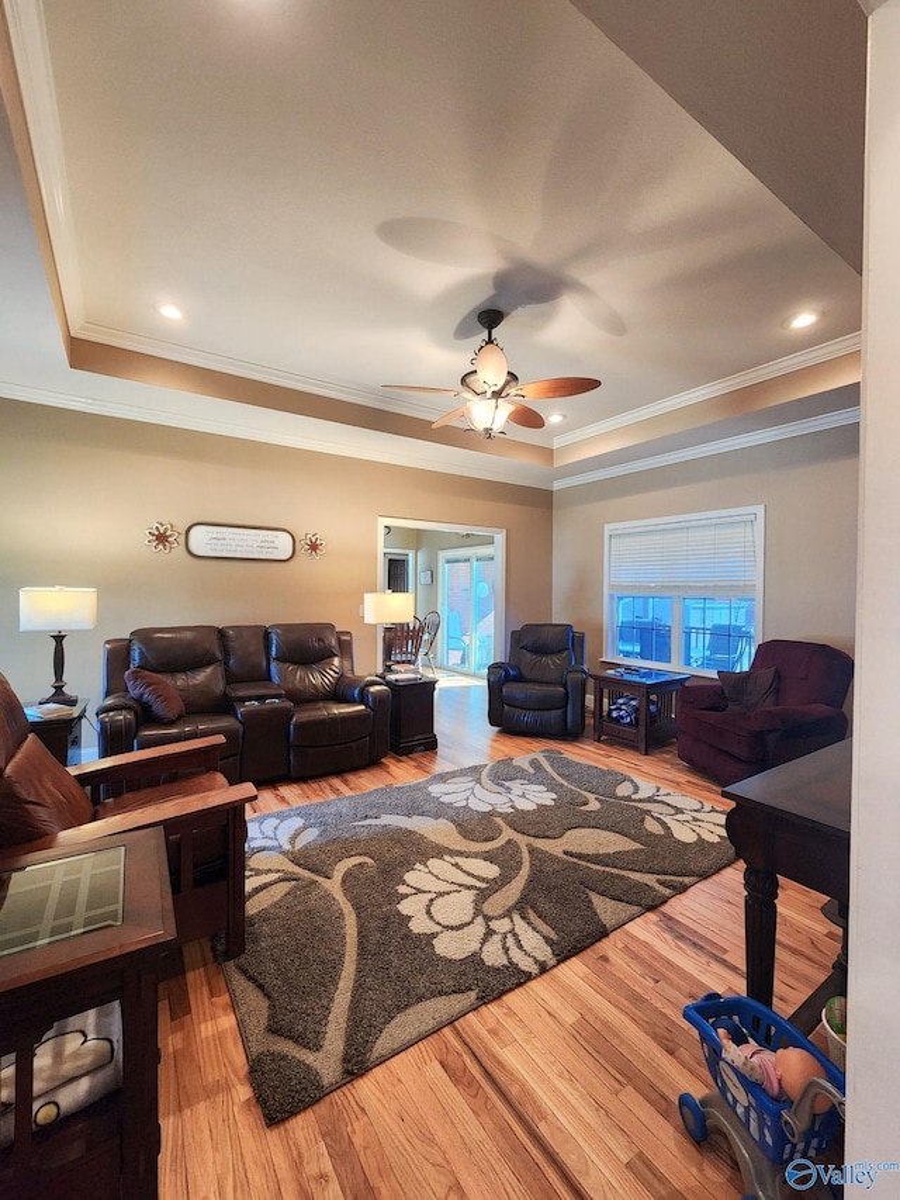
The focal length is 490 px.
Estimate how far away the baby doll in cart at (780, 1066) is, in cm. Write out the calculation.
Endpoints: (717, 1035), (825, 1073)
True size ≈ 25.2 cm
Apparent size = √((825 - 717)² + (1073 - 1035)²) = 114 px
Depth = focal length · true size / apparent size = 490 · 25.2 / 114 = 108.3 cm
